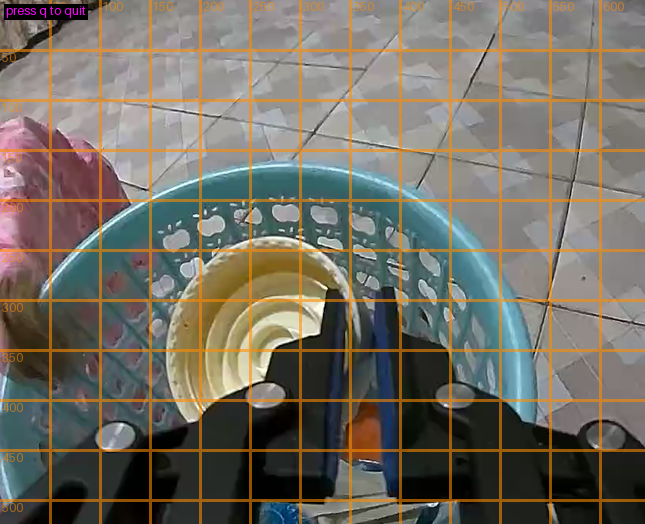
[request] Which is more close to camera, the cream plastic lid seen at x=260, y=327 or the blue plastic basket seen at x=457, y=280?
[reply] cream plastic lid
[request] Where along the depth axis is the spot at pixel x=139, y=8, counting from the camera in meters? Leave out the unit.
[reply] 2.143
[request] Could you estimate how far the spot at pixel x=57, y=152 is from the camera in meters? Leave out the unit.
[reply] 0.507
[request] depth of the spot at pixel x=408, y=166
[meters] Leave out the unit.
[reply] 0.976
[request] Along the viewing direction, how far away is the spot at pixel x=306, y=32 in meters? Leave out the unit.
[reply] 1.499
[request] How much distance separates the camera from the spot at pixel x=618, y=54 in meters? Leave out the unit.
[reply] 1.096
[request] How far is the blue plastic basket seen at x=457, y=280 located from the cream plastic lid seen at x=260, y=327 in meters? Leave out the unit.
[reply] 0.109
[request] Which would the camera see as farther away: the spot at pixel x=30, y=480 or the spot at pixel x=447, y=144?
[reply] spot at pixel x=447, y=144
